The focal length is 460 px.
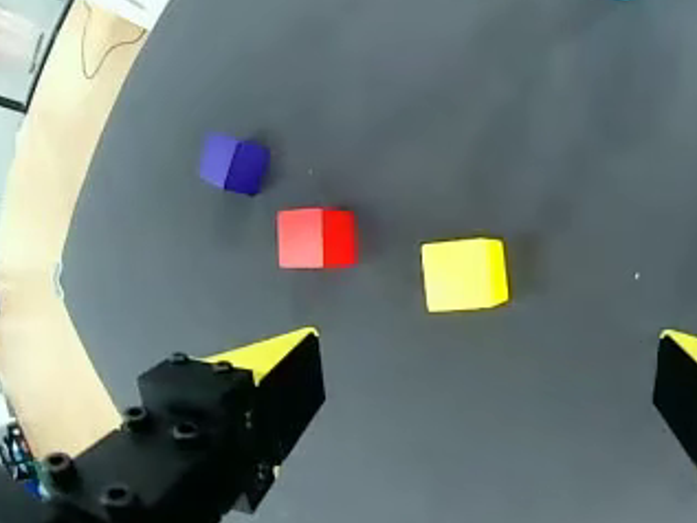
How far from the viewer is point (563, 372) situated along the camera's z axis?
0.20 m

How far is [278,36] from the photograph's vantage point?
291 millimetres

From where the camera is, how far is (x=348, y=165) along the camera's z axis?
258mm

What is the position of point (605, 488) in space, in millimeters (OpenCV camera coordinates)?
(115, 122, 187)

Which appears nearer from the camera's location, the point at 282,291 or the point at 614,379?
the point at 614,379

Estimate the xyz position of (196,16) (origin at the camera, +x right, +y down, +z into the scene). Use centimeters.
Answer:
(-14.3, -19.5, 34.4)

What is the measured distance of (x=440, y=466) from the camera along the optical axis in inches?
9.22

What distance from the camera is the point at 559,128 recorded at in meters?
0.20

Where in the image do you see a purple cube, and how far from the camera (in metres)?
(234,163), 0.272 metres

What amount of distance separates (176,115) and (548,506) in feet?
1.21

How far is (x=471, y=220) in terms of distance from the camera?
220 mm

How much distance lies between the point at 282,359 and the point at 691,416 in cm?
8.6

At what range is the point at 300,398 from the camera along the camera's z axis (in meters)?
0.11

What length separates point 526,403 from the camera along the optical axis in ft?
0.68

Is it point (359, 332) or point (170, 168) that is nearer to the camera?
point (359, 332)

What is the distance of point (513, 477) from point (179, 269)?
10.47 inches

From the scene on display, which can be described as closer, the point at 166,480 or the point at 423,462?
the point at 166,480

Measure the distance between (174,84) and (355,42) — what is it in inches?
7.14
